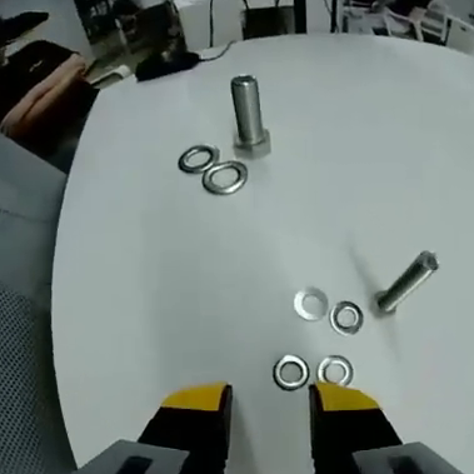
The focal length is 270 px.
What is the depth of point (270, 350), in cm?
14.1
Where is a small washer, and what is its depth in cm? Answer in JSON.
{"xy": [288, 358], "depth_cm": 13.8}
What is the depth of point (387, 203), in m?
0.176
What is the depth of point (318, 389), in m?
0.094
